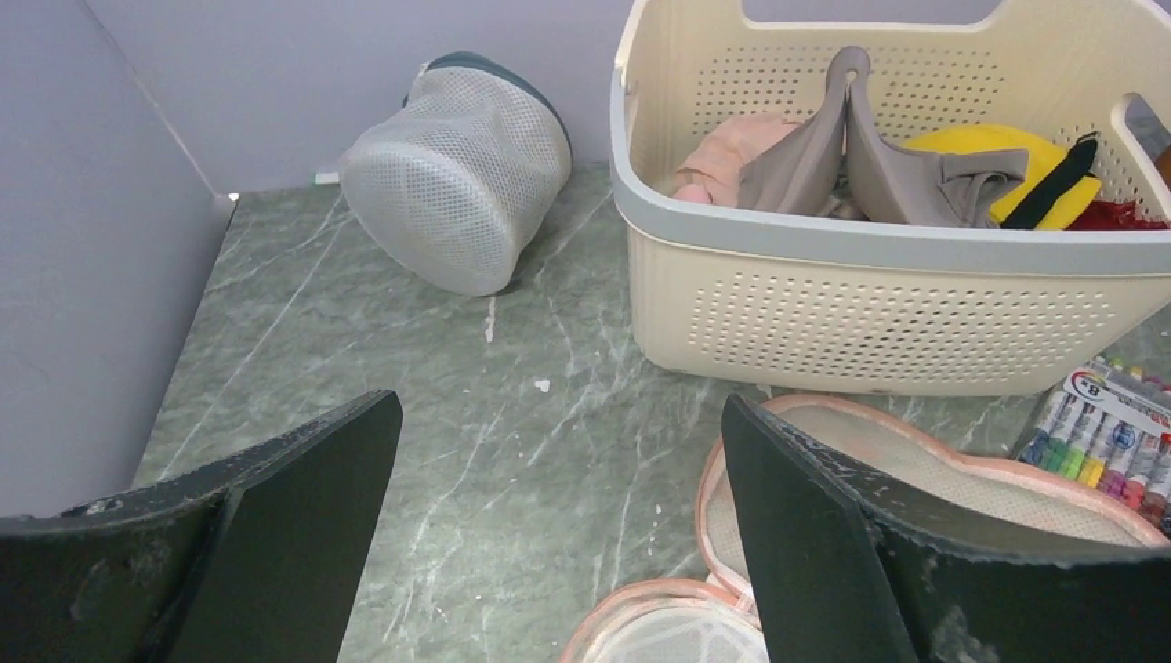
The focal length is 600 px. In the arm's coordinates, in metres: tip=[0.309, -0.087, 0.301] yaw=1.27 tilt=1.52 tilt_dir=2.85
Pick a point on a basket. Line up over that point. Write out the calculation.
Basket: pixel (802, 303)
Spot straight below the gripper: (596, 621)
Offset right in the image ≈ 0.132 m
Offset up in the image ≈ 0.163 m
Image right, in the arm's axes = (cos(yaw), sin(yaw)) = (cos(1.27), sin(1.27)) = (0.296, 0.955)
Image up, in the arm's axes = (-sin(yaw), cos(yaw)) = (-0.955, 0.296)
Move = offset right × image right + offset up × image up = 0.132 × (0.296, 0.955) + 0.163 × (-0.955, 0.296) = (-0.117, 0.174) m
Goal = tip + move = (0.309, -0.087) + (-0.117, 0.174) = (0.192, 0.087) m
Distance to move = √((-0.117)² + 0.174²) = 0.210 m
Lined up to begin with (within 0.02 m)? 0.210 ≥ 0.02, so no
